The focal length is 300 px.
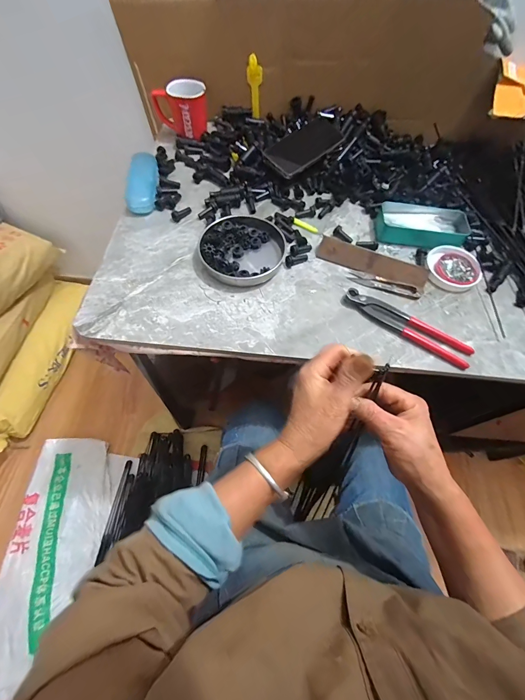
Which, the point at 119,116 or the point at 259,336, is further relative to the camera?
the point at 119,116

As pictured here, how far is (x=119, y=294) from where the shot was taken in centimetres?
46.5

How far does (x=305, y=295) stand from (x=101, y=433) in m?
0.985

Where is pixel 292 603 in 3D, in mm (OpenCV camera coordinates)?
(21, 183, 218)

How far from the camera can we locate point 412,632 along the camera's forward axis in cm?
23.8

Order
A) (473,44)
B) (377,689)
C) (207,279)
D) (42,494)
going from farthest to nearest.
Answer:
(42,494) → (473,44) → (207,279) → (377,689)

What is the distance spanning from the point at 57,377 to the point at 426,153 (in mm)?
1327

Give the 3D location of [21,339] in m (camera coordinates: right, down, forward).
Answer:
(-0.850, -0.037, 1.064)

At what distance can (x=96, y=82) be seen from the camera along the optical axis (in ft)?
2.647

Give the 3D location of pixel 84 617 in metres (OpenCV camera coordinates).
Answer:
(-0.122, 0.182, 0.206)

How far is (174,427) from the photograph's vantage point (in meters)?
1.085

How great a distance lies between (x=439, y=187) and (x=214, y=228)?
1.601 feet

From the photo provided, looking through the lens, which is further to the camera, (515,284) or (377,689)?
(515,284)

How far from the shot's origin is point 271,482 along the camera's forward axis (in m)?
0.287

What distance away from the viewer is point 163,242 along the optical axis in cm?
52.3

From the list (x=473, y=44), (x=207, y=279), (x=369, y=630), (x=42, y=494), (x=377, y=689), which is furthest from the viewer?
(x=42, y=494)

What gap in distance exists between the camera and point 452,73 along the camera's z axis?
2.001 feet

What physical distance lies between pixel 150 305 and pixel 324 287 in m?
0.277

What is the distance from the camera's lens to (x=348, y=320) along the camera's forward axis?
1.525 feet

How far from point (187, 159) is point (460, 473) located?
1.356m

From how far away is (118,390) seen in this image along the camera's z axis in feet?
3.701

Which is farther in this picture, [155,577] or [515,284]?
[515,284]

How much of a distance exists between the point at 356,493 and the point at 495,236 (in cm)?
53.8
